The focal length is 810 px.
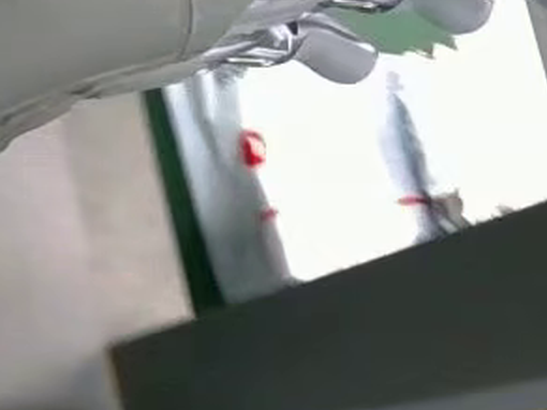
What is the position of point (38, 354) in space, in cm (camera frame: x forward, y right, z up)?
(28.6, -7.5, -5.0)

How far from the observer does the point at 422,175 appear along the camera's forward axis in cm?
41.3

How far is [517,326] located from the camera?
0.18 metres

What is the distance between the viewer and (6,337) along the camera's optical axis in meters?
0.28

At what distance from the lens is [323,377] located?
228 millimetres

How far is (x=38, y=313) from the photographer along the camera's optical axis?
0.955 feet

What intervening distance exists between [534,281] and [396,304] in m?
0.04

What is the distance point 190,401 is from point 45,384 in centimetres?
5.0

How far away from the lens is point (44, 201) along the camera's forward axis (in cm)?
30.7

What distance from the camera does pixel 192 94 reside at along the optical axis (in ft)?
1.26

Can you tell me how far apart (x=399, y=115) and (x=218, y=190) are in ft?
0.36

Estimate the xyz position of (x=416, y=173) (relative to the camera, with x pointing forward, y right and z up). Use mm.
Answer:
(417, 75, 17)

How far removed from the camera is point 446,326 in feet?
0.65

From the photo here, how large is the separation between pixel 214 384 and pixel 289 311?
0.04 meters

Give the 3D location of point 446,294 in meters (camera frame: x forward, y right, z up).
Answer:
(0.197, 0.043, -0.022)

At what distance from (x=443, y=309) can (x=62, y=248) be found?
0.519ft

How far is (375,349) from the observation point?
0.701ft
